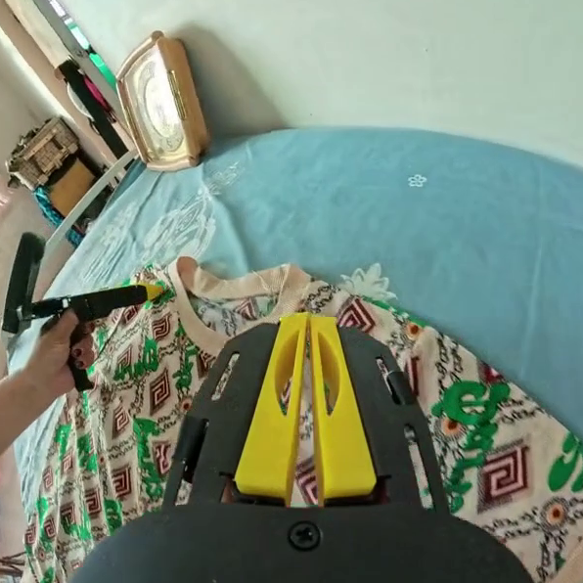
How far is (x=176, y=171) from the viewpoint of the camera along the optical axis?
0.761 meters

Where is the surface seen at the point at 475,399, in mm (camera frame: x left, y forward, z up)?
(-150, 180, -84)

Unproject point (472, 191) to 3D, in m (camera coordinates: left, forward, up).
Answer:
(-0.224, 0.291, 0.132)

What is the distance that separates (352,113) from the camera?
0.494m

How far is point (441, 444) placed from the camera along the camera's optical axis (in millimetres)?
173

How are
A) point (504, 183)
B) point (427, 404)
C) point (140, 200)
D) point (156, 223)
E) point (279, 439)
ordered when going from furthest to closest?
1. point (140, 200)
2. point (156, 223)
3. point (504, 183)
4. point (427, 404)
5. point (279, 439)

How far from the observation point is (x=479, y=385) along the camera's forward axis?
18.4 centimetres

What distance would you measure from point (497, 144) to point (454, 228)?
0.681ft

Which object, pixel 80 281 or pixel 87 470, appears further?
pixel 80 281

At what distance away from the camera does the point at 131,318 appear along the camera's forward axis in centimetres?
43.4

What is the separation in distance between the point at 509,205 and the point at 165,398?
0.484 m

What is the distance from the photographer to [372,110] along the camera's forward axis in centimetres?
46.0

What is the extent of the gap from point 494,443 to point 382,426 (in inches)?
6.96

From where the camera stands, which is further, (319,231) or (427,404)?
(319,231)

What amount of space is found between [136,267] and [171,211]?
15.7 cm

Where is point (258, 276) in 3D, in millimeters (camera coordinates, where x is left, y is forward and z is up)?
(41, 344, 20)

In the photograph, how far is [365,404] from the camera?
7.4 cm

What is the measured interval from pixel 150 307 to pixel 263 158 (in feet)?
1.222

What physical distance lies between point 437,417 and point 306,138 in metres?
0.548

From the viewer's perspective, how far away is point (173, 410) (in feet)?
0.969

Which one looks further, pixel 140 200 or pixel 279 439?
pixel 140 200

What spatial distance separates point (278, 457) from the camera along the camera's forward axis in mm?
61

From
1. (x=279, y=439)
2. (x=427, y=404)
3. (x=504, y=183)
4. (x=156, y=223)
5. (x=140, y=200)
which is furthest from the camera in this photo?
(x=140, y=200)
